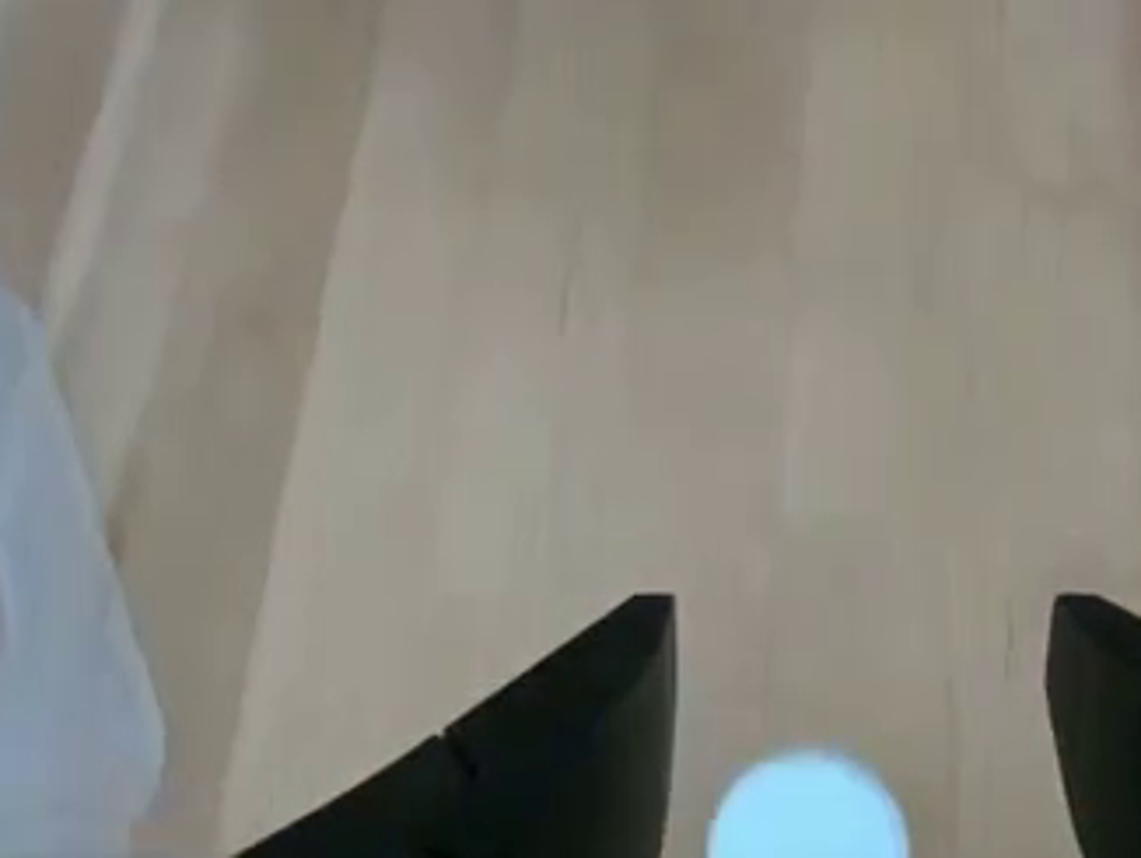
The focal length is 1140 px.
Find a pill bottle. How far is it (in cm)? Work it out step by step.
Pixel: (810, 856)
Opposite edges: (705, 856), (908, 856)
Span in pixels = 908 - 705 = 203 px
Actual span: about 3.7 cm
Distance from the camera = focal length * actual span / span in pixels = 1140 * 3.7 / 203 = 20.8 cm
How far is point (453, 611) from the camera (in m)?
0.299
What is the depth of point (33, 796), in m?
0.291
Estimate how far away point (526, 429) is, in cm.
31.4
